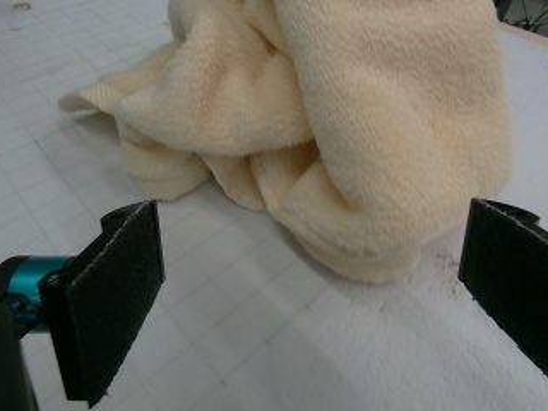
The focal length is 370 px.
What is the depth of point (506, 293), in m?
0.083
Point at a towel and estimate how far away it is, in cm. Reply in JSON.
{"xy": [338, 120], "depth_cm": 13.0}
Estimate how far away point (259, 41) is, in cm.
17.0
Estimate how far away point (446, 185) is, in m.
0.135
